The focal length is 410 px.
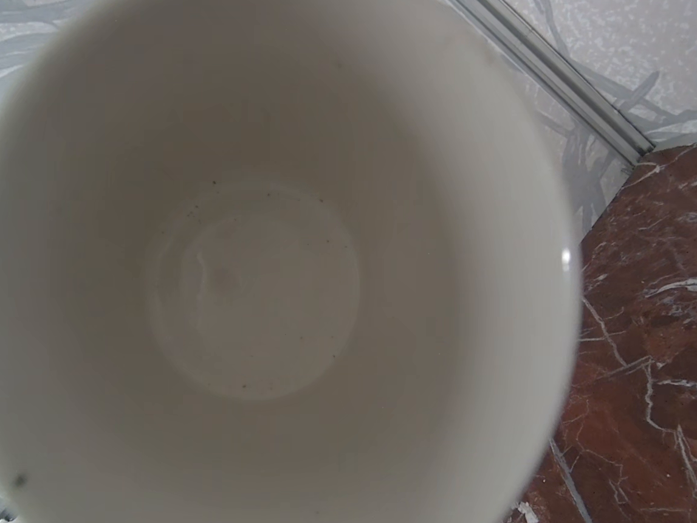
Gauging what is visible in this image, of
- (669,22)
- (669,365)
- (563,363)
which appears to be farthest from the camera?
(669,22)

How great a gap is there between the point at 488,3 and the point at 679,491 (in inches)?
23.94

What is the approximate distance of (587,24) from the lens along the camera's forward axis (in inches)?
23.06

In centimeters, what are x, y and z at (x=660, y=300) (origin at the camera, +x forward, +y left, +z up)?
(45.8, -33.2, -4.1)

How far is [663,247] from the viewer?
505 mm

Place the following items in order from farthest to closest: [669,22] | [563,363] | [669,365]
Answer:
[669,22], [669,365], [563,363]

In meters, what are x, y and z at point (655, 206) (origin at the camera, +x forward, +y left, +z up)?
(0.560, -0.392, 0.063)

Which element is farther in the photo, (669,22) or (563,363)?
(669,22)

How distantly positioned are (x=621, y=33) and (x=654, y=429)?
1.502 ft

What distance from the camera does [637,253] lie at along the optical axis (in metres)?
0.533

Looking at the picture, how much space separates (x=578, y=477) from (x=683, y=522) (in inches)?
3.76

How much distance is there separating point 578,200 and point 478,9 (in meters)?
0.320

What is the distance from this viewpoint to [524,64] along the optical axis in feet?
2.207

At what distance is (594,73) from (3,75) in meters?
0.862

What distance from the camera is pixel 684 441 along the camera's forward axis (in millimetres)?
348

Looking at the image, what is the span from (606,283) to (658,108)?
26.1 centimetres

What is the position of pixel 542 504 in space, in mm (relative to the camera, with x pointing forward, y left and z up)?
(415, -198, -233)

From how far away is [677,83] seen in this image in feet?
1.879

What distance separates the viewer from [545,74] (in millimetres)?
666

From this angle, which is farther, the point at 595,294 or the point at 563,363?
the point at 595,294

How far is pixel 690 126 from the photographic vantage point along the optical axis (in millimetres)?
614

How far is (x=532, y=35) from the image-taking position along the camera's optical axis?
25.53 inches

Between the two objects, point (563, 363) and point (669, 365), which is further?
point (669, 365)
